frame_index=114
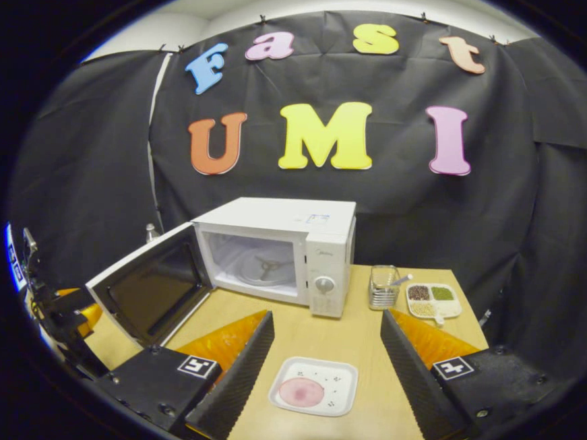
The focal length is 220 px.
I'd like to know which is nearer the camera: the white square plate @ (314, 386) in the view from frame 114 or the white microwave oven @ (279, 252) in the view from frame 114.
The white square plate
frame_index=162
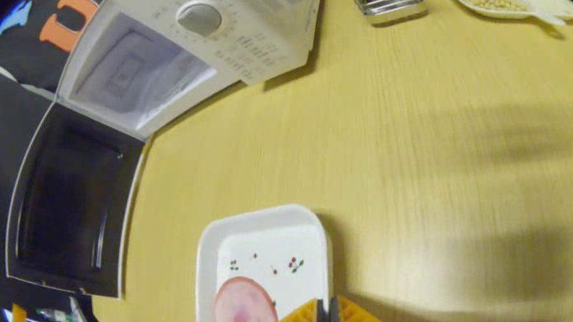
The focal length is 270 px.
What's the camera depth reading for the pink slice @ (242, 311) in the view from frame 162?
17.0 cm
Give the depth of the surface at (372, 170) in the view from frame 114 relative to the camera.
74.6 cm
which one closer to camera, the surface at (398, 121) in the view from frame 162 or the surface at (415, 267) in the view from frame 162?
The surface at (415, 267) in the view from frame 162
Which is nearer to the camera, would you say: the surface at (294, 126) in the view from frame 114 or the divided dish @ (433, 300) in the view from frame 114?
The divided dish @ (433, 300) in the view from frame 114
